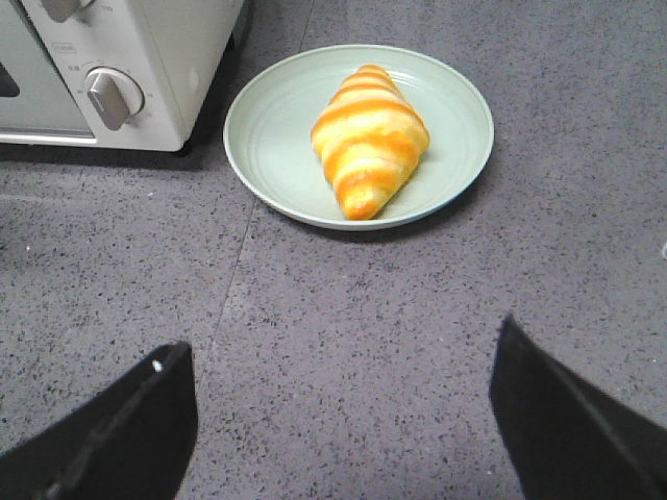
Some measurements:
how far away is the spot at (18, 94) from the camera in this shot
About 13.5 in
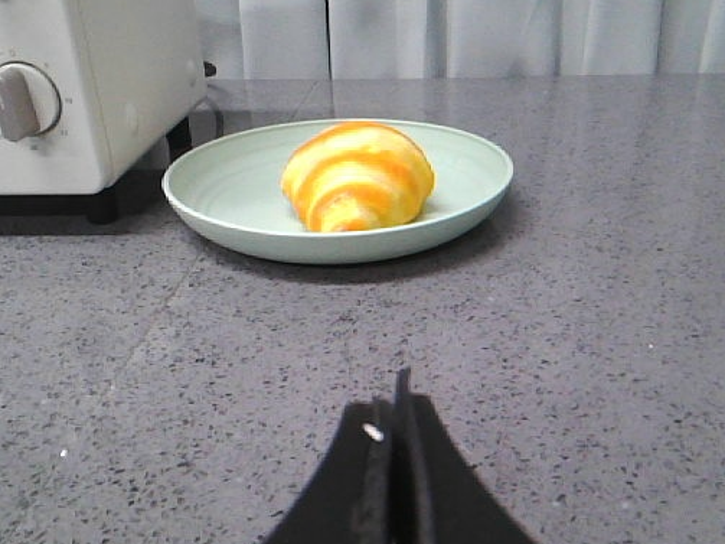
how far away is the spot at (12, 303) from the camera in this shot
About 13.1 in
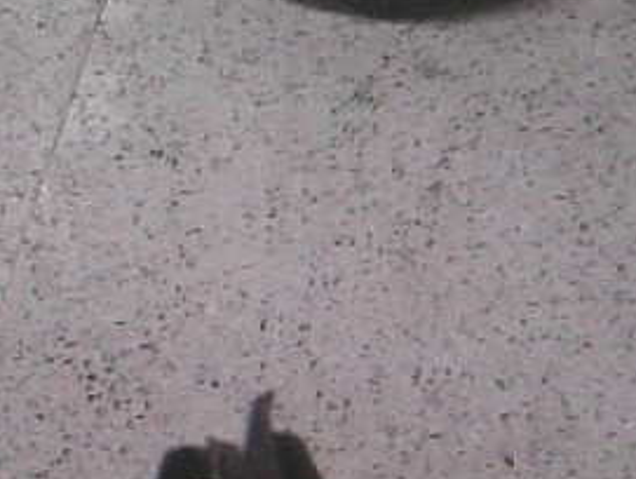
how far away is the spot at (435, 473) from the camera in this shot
About 11.5 in
